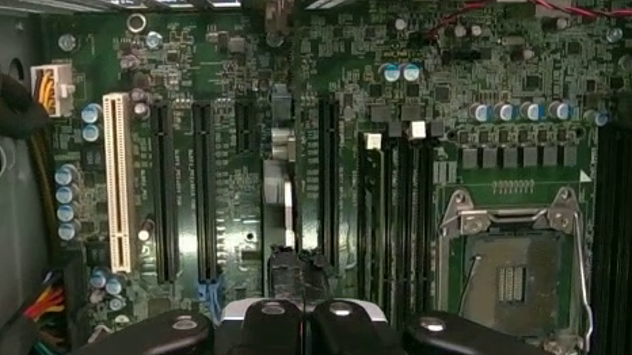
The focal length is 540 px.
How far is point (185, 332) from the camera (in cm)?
9.6
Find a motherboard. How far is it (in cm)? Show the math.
Pixel: (412, 138)
Edge pixels: (58, 167), (600, 159)
Span in pixels = sqrt((600 - 58)^2 + (167 - 159)^2) = 542 px
Actual span: about 27.3 cm
Distance = focal length * actual span / span in pixels = 540 * 27.3 / 542 = 27.2 cm
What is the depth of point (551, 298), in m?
0.278
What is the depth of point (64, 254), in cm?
26.3
